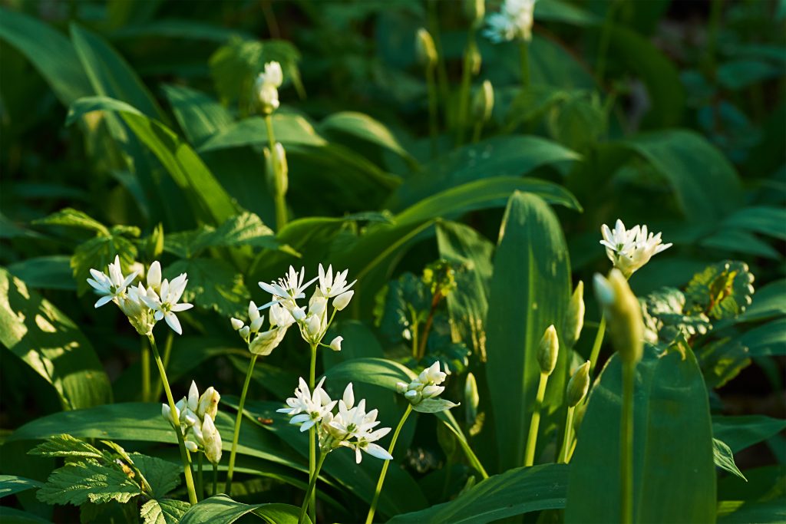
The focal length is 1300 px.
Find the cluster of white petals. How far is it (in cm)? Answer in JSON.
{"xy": [338, 422], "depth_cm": 51.9}
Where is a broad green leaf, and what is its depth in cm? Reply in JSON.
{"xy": [523, 320], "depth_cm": 68.0}
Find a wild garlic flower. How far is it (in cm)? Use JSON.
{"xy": [630, 246], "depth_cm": 56.5}
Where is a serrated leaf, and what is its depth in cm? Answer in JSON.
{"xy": [88, 484], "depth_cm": 54.8}
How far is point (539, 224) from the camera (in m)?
0.70
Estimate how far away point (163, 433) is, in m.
0.63
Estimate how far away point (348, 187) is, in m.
0.90
